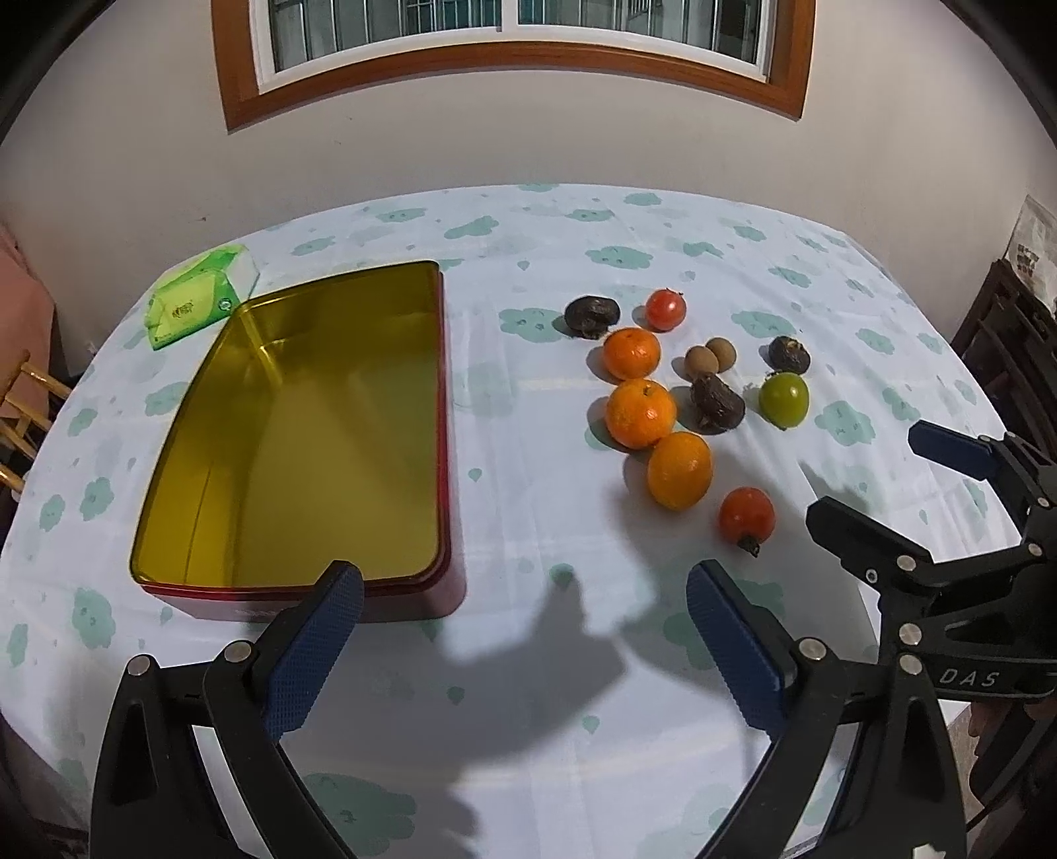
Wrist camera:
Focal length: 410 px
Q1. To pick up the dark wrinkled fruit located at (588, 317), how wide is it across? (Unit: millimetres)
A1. 40 mm.

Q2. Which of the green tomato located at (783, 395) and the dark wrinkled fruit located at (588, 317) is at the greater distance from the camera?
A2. The dark wrinkled fruit.

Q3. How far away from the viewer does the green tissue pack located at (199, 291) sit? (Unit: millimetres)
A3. 295 mm.

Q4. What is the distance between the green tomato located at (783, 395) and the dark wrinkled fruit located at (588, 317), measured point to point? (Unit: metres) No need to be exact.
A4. 0.14 m.

